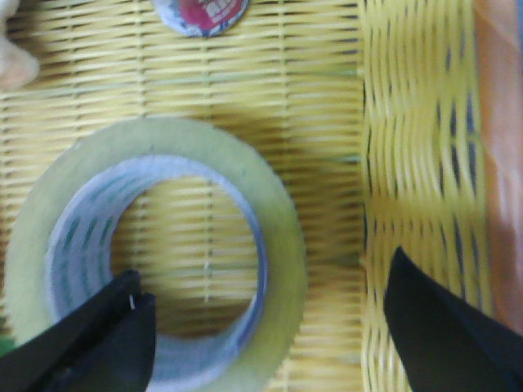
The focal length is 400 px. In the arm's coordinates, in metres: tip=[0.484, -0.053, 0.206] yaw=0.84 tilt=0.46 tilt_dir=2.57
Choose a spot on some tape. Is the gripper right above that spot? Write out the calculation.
Tape: pixel (59, 251)
Spot straight below the gripper: (274, 282)
Gap right in the image ≈ -0.081 m
Gap up in the image ≈ 0.012 m
Image right, in the arm's axes = (cos(yaw), sin(yaw)) = (cos(0.84), sin(0.84)) = (0.667, 0.745)
Image up, in the arm's axes = (-sin(yaw), cos(yaw)) = (-0.745, 0.667)
Move = gap right · image right + gap up · image up = -0.081 · (0.667, 0.745) + 0.012 · (-0.745, 0.667) = (-0.063, -0.052) m
New position = tip + move = (0.484, -0.053) + (-0.063, -0.052) = (0.421, -0.105) m
Length of the move = √((-0.063)² + (-0.052)²) = 0.082 m
Lined up (within 0.02 m)? 0.082 ≥ 0.02, so no
